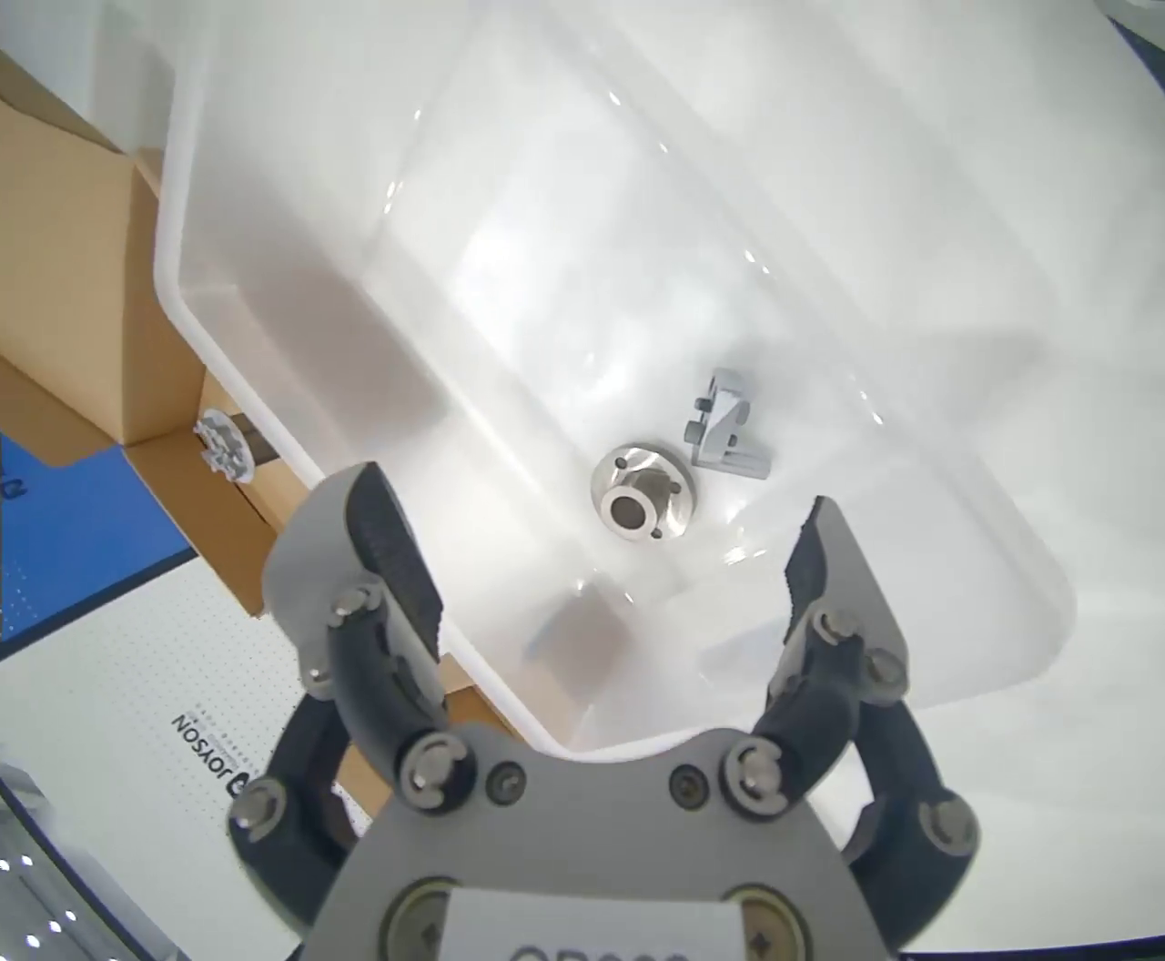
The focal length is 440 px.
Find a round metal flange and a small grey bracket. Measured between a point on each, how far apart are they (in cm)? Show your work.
Round metal flange: pixel (642, 490), depth: about 20.9 cm
Small grey bracket: pixel (729, 425), depth: about 18.2 cm
Offset across the image: about 4.3 cm
Depth offset = 20.9 - 18.2 = 2.7 cm
Distance = sqrt(offset across the image^2 + depth offset^2) = sqrt(4.3^2 + 2.7^2) = 5.1 cm
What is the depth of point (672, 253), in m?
0.173
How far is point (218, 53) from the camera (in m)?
0.150
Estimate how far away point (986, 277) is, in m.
0.133
